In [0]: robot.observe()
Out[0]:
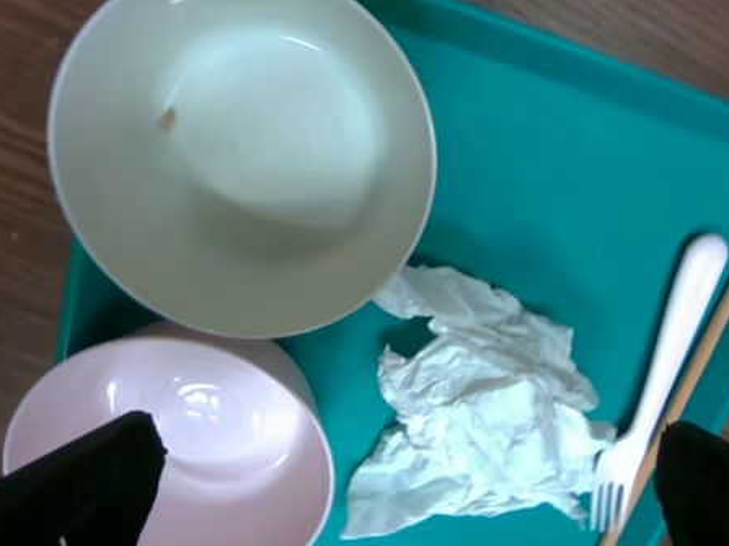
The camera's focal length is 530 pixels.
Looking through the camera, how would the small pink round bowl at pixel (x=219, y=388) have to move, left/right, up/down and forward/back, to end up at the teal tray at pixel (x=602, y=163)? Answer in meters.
right: 0.17 / up: 0.10 / back: 0.01
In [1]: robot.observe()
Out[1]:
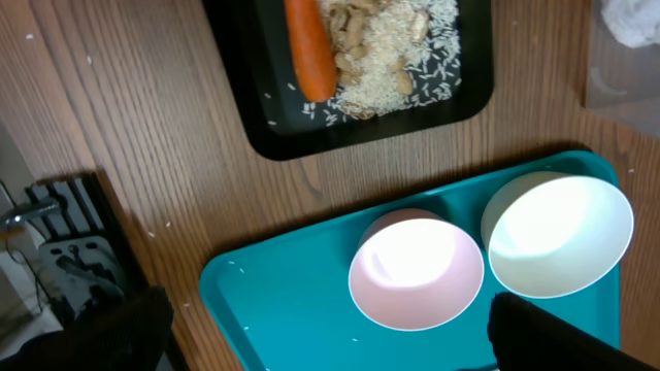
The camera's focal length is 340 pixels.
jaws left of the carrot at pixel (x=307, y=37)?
no
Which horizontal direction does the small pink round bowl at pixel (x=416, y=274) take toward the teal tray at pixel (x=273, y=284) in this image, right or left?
left
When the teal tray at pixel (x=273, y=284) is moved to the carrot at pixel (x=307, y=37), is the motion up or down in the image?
up
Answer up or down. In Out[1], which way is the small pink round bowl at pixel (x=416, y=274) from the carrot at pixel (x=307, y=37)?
down
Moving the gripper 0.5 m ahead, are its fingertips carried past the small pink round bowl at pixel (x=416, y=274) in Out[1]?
yes
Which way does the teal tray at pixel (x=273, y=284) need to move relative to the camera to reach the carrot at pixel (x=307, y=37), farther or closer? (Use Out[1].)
closer
